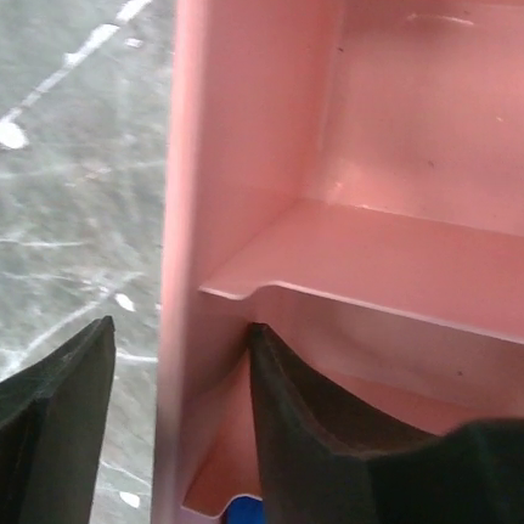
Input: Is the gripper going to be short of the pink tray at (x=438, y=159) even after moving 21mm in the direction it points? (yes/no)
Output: Yes
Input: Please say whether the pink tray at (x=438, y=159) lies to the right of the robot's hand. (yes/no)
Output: Yes
